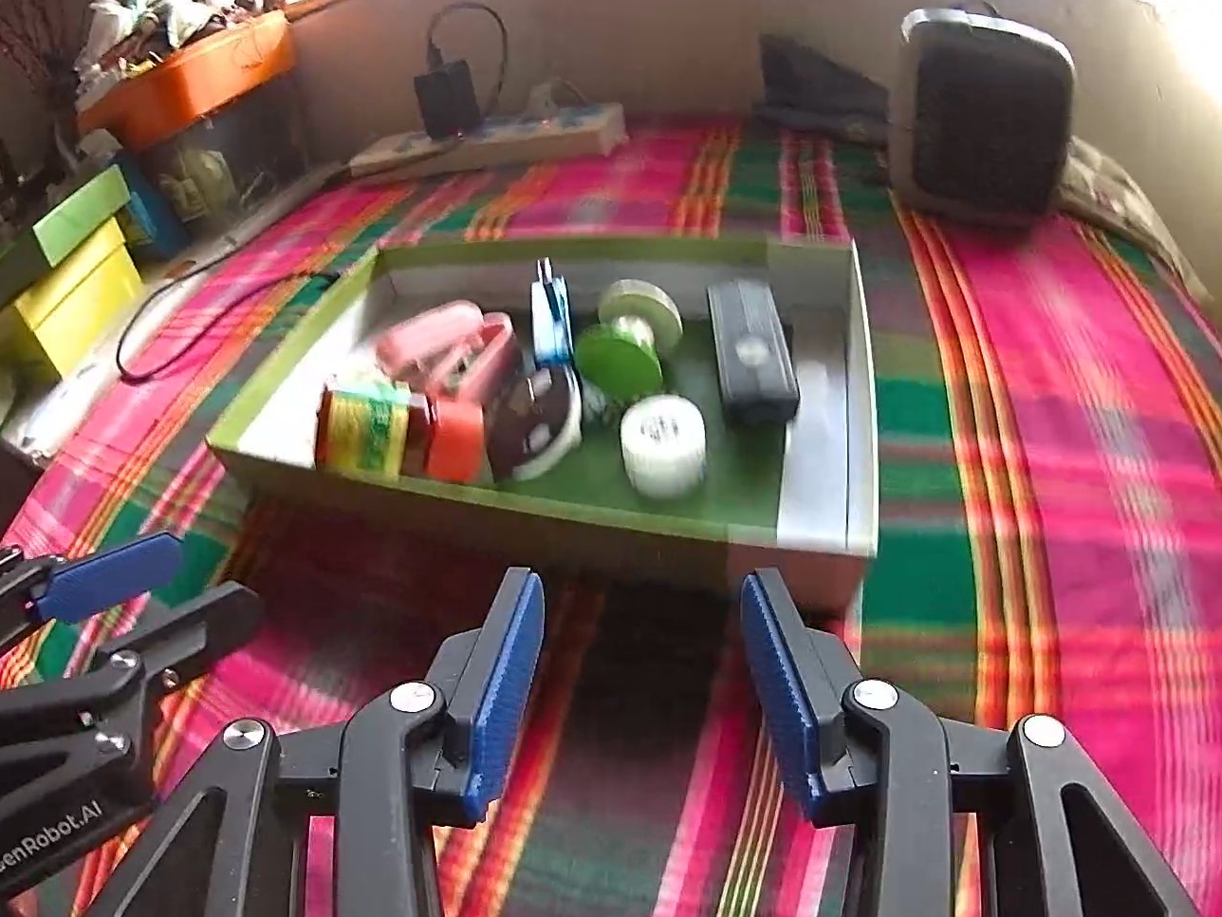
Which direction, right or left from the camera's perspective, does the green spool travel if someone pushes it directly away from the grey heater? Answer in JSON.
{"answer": "left"}
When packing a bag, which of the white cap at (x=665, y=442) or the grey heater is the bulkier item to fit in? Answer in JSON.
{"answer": "the grey heater"}
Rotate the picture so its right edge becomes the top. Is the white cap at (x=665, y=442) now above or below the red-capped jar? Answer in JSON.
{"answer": "above"}
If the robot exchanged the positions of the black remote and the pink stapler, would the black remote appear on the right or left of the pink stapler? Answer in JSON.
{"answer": "left"}
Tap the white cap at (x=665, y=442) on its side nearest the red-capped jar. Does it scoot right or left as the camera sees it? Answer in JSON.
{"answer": "right"}
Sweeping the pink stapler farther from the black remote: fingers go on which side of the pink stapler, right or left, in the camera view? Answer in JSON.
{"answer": "right"}
